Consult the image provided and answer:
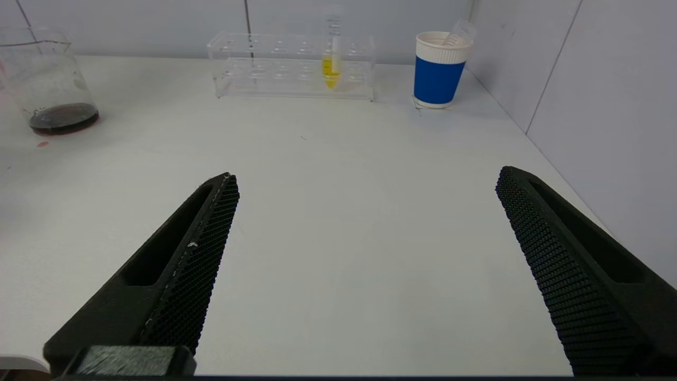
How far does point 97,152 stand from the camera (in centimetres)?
38.6

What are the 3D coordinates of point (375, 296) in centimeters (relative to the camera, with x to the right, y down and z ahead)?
(2.5, 7.4, 25.1)

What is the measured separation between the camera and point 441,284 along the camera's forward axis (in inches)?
10.28

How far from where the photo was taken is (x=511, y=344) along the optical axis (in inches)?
8.87

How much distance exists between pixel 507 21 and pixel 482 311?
453mm

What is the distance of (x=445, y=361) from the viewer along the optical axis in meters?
0.215

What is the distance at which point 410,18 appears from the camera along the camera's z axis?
0.629 metres

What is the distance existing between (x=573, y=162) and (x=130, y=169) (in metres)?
0.471

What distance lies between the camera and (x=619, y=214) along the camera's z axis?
1.006ft

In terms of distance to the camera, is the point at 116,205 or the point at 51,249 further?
the point at 116,205

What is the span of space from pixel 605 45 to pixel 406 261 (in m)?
0.280

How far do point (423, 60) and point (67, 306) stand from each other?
0.461 metres

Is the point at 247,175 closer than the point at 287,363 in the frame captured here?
No

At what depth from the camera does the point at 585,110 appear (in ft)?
1.144

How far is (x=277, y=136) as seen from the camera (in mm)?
427

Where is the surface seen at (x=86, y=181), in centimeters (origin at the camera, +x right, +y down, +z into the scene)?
(-25.8, -1.4, 34.5)

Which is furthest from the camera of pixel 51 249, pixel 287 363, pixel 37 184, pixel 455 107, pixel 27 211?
pixel 455 107

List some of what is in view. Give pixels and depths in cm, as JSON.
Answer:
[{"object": "worktop", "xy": [344, 212], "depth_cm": 32.1}]
